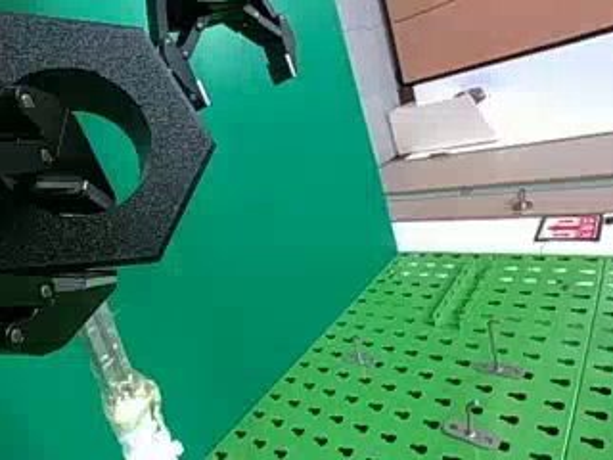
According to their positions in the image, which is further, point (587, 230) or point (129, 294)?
point (587, 230)

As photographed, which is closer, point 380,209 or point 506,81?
point 380,209

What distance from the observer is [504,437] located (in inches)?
23.42

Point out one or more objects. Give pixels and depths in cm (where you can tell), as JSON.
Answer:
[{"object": "nut", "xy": [171, 181]}, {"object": "stand", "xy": [106, 349], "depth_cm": 29.1}]

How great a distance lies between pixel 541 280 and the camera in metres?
0.918

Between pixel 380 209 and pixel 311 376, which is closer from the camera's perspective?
pixel 311 376

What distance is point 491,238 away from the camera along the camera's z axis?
4.605 ft

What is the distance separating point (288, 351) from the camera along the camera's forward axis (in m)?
0.877

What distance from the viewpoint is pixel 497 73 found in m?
2.638

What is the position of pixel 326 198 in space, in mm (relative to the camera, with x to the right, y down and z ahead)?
(47, -76, 1007)

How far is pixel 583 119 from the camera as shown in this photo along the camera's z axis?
2.448 m

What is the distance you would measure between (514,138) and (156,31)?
261.9 centimetres

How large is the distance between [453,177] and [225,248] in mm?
1599

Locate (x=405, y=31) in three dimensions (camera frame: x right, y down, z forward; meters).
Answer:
(0.670, -1.354, 2.861)

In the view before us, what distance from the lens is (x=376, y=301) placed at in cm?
102.4

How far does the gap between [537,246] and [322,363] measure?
0.811 m

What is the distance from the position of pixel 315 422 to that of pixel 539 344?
0.418 m

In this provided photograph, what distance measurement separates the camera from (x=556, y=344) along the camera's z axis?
28.93 inches
